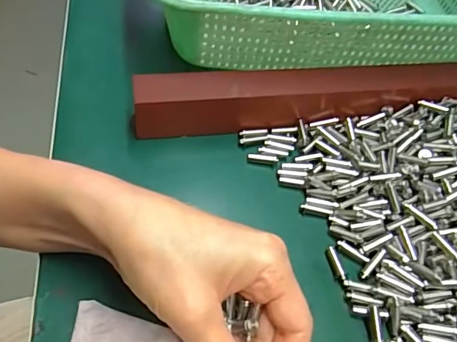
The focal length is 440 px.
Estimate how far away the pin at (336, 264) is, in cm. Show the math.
Edge pixels: (329, 246), (343, 283)
Actual span ≈ 2.4 cm
Span in pixels = √((343 − 329)² + (283 − 246)²) = 40 px
Depth = focal length × actual span / span in pixels = 440 × 2.4 / 40 = 26.4 cm
